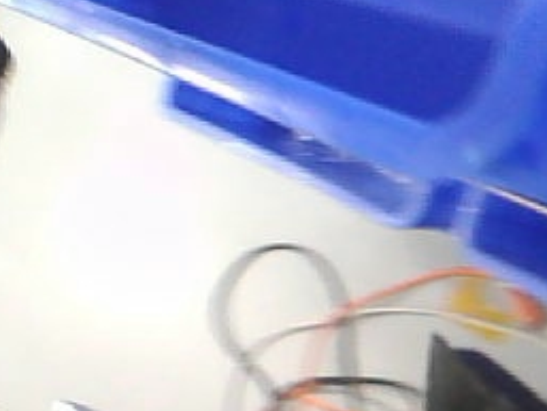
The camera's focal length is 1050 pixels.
* **farther from viewpoint the point at [477, 7] vs the point at [403, 150]:** The point at [477, 7].
* **the point at [435, 35] / the point at [403, 150] distance:** 23 cm.
* **the point at [543, 92] range from camera:** 25 cm.
* **distance camera to the point at [318, 94]:** 30 cm.
* **camera range to the point at [435, 35]:** 49 cm.
* **sensor-to-point at [316, 92] distance:** 30 cm.
* **range to the point at [309, 92]:** 30 cm.
